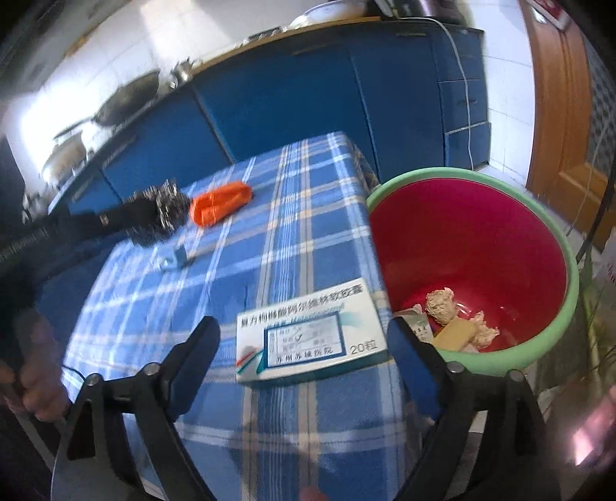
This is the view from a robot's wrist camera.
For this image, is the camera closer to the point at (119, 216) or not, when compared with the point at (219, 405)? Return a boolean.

true

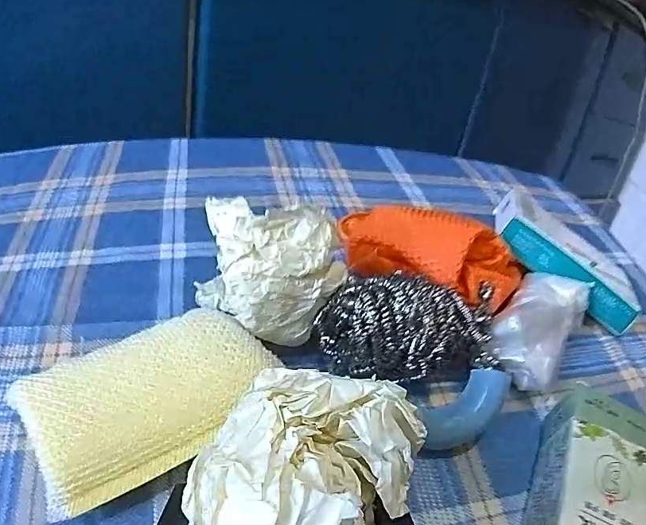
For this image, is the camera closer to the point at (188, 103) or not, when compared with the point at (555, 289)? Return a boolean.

false

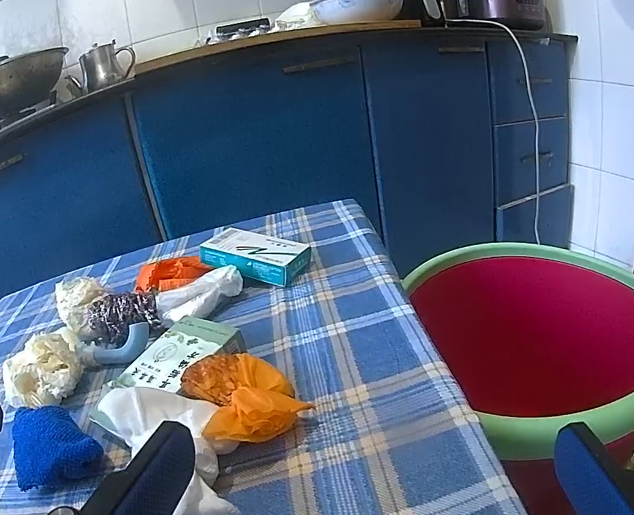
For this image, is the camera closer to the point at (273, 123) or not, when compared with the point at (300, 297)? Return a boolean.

false

